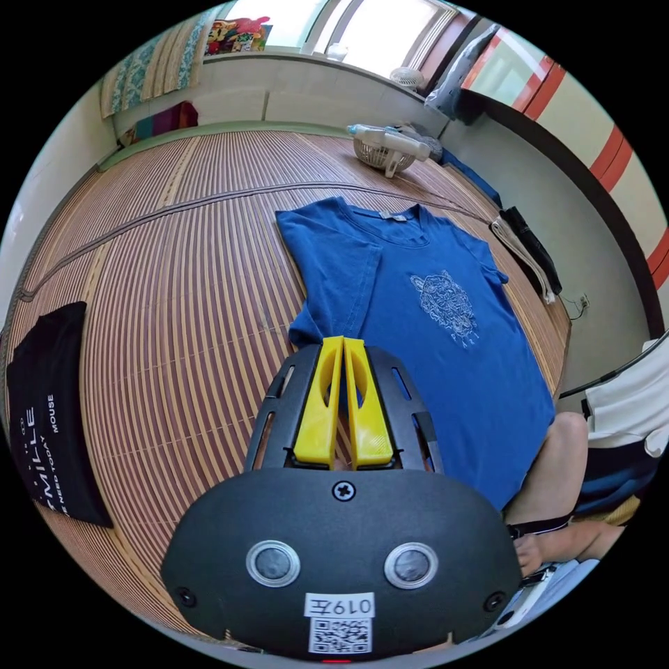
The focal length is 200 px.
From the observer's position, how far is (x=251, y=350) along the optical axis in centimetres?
23.1

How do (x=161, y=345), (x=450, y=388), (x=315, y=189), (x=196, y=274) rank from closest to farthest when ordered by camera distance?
(x=161, y=345)
(x=196, y=274)
(x=450, y=388)
(x=315, y=189)

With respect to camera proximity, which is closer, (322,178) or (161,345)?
(161,345)

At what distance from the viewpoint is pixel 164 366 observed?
18.9 centimetres

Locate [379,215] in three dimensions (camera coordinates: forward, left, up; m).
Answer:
(0.434, -0.108, 0.316)

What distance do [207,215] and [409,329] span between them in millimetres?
456

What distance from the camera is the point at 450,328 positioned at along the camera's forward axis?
0.34 m

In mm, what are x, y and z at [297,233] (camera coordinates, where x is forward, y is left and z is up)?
(305, 67, 184)

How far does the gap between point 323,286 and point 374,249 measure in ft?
0.50

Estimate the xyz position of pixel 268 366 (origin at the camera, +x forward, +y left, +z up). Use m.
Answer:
(0.229, 0.083, -0.032)

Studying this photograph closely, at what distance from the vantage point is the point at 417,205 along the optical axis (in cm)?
49.0

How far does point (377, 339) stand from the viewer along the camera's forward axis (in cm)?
28.0

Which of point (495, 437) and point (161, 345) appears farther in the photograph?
point (495, 437)

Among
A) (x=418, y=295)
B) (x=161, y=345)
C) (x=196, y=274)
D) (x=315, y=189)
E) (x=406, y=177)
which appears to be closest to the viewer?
(x=161, y=345)

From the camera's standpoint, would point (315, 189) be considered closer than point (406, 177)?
Yes

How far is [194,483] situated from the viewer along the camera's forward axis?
149 mm

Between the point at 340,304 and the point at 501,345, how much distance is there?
1.413 ft

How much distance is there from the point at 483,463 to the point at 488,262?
0.64 metres

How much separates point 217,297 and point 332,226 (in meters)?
0.26

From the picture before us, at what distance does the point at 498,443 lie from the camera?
28.5 cm

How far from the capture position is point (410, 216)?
49.6 cm

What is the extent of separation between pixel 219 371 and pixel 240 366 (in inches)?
1.04

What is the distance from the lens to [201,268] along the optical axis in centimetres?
25.5
